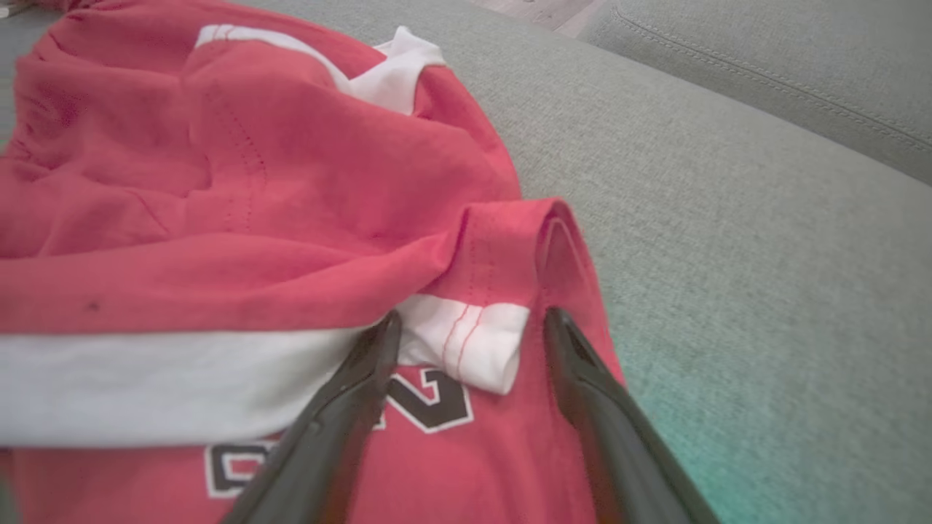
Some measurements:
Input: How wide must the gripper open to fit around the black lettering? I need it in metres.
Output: Approx. 0.017 meters.
